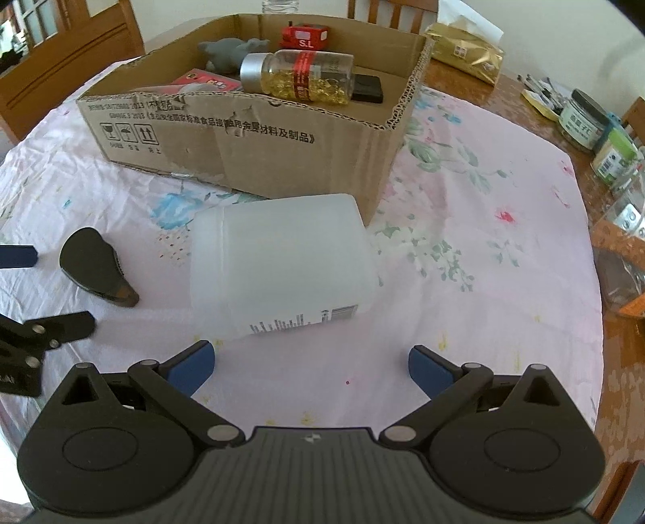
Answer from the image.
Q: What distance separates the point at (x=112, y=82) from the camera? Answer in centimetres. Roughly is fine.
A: 18 centimetres
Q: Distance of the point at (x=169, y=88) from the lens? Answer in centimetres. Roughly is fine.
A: 17 centimetres
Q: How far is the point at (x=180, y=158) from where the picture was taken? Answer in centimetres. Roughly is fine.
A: 18 centimetres
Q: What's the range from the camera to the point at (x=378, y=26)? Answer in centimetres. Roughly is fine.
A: 24 centimetres
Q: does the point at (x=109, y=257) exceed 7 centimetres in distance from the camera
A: yes
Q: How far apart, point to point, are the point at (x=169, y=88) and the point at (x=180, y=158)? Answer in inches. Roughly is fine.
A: 2 inches
